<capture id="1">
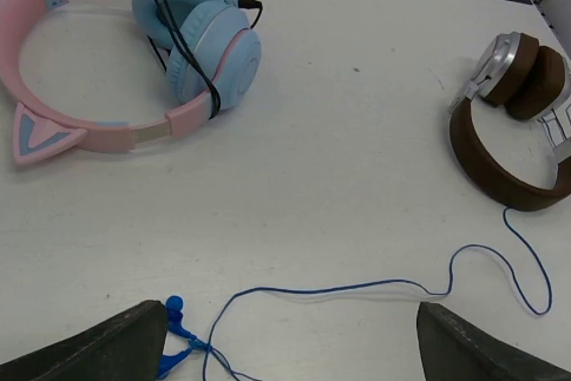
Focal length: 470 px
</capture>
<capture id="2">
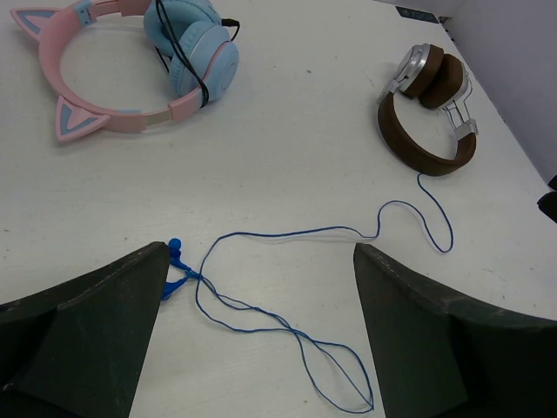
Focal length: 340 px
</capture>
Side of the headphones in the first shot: left.
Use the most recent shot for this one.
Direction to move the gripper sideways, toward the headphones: left.
